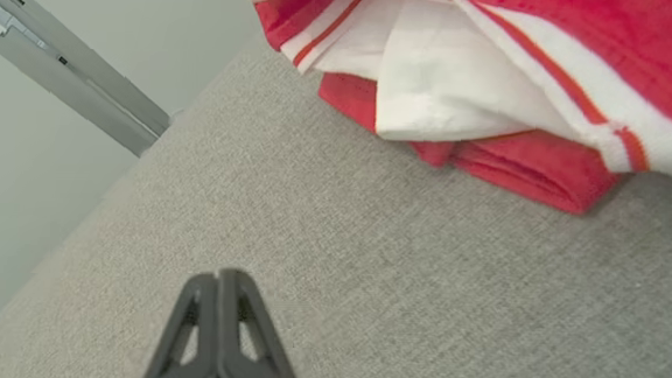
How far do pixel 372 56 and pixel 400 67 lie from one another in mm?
16

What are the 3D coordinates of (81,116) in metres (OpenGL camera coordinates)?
(-0.298, 0.089, -0.644)

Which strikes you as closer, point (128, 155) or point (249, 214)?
point (249, 214)

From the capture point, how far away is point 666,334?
151mm

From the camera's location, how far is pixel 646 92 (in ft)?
0.509

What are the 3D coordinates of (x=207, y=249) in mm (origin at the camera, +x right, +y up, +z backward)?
(-60, -29, -266)

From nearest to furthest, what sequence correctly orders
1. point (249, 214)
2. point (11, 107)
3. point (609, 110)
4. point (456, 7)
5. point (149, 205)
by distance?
point (609, 110) < point (456, 7) < point (249, 214) < point (149, 205) < point (11, 107)

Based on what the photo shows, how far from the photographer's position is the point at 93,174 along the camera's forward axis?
68.2 centimetres

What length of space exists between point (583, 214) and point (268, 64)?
0.212 metres

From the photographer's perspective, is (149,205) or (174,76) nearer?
(149,205)

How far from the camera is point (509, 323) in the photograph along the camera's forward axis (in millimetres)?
170

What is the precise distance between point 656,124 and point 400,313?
0.084 m

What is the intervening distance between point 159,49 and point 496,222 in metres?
0.558

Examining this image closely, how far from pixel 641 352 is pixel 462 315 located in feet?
0.145

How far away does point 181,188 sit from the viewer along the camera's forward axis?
1.039ft

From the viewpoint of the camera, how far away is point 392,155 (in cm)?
23.3

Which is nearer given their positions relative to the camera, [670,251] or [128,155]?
[670,251]

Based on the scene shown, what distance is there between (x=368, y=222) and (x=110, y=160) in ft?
1.802

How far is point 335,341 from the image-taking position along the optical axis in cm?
19.6

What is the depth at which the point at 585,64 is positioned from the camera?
0.164 metres

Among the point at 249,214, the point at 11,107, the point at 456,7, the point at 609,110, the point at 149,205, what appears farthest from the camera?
the point at 11,107

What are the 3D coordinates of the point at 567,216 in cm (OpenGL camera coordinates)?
(6.4, -0.9, -18.1)

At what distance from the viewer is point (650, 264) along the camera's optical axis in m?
0.162
